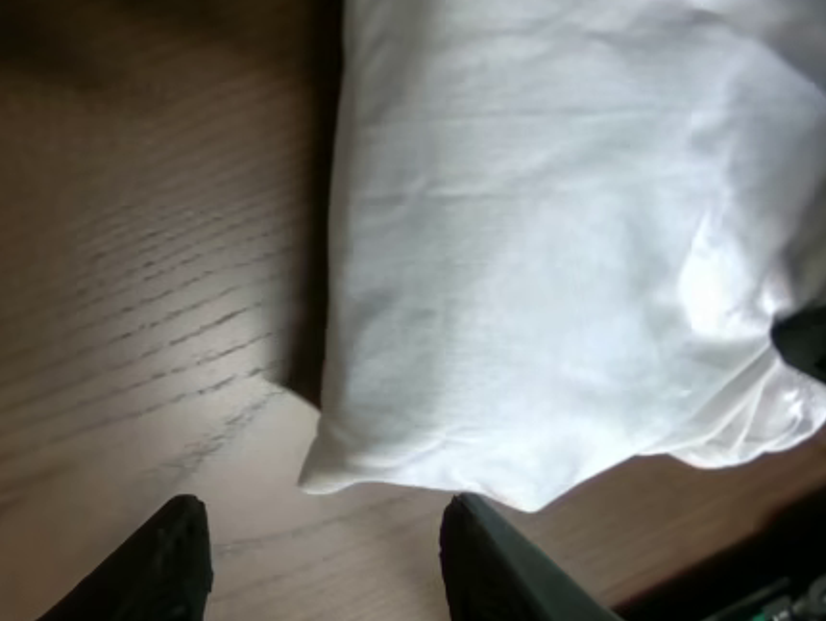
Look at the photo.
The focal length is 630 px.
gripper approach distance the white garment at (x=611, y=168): 4.5 inches
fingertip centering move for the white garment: right: 3.4 inches, then up: 1.1 inches
